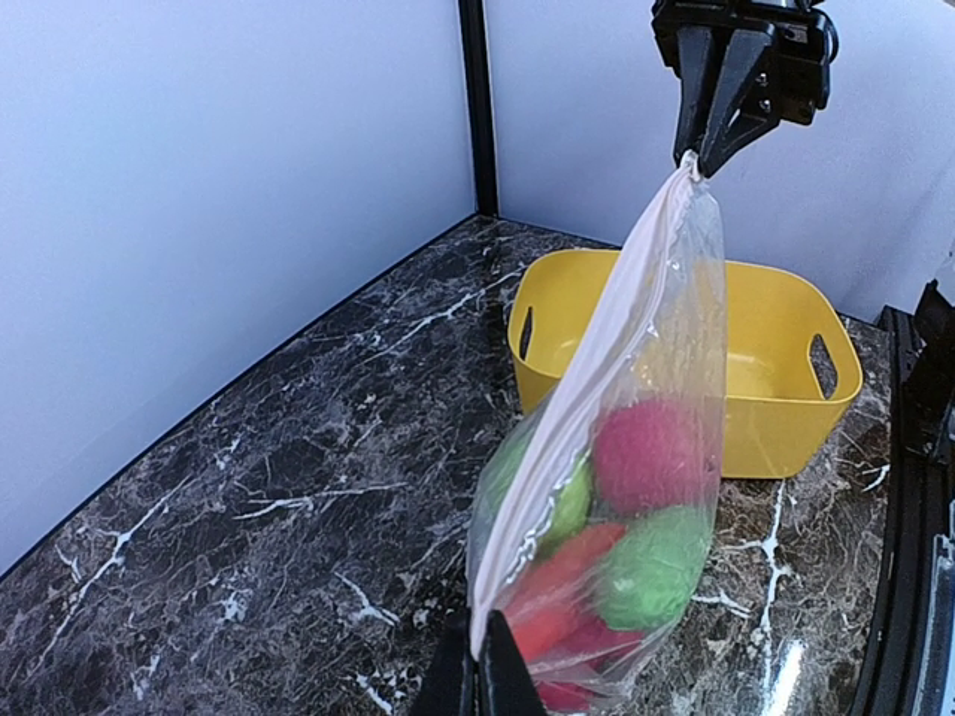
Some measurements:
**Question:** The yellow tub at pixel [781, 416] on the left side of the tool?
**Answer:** no

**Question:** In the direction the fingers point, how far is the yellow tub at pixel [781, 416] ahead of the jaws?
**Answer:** 22.8 cm

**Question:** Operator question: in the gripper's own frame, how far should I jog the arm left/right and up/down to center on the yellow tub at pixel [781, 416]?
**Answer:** right by 23.5 cm and down by 8.8 cm

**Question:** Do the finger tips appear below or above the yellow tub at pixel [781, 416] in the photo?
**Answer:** below

